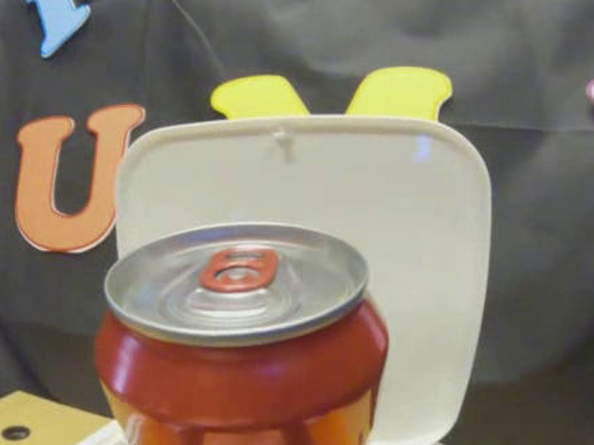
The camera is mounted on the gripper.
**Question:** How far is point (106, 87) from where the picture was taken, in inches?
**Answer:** About 28.3 in.

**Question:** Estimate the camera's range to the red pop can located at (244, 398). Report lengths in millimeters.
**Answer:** Approximately 70 mm.

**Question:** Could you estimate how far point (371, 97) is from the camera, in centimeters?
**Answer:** It's about 57.6 cm away.

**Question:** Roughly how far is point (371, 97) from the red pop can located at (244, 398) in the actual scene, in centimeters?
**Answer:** I'd say 56.8 cm.

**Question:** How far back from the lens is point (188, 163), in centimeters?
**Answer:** Its depth is about 22.2 cm.

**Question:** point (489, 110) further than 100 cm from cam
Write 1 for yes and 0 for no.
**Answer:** 0

